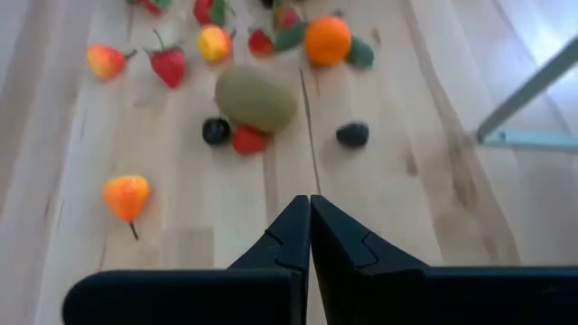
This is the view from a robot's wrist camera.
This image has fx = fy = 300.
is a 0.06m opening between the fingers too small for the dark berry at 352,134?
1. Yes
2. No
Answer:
2
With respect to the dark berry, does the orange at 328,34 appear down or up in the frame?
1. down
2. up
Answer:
2
